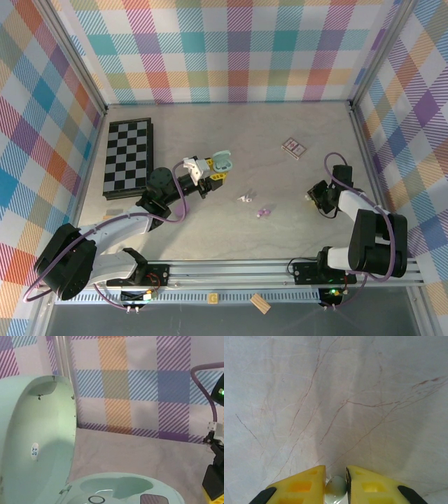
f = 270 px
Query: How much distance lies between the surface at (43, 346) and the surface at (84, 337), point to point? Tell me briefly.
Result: approx 0.121 m
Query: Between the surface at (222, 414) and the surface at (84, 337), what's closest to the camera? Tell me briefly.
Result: The surface at (222, 414), it seems.
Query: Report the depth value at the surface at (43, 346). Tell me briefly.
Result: The surface at (43, 346) sits about 0.801 m away.
